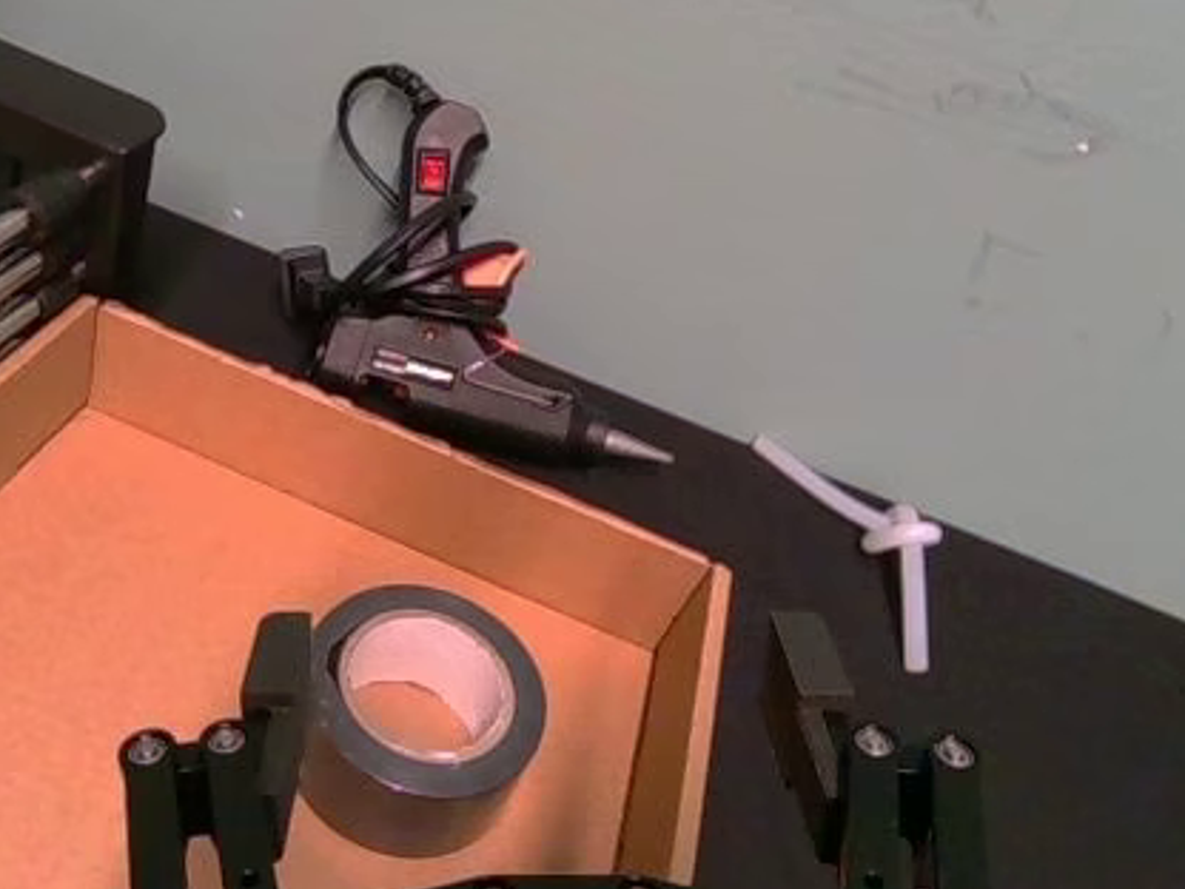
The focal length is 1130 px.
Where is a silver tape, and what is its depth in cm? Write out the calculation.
Location: (397, 799)
Opposite edges: (414, 856), (437, 590)
Apparent size = √((437 - 414)² + (856 - 590)²) = 267 px
Real size ≈ 6.3 cm
Distance = focal length × real size / apparent size = 1130 × 6.3 / 267 = 26.7 cm
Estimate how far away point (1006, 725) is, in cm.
34.4
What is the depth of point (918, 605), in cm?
36.1
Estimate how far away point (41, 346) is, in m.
0.30
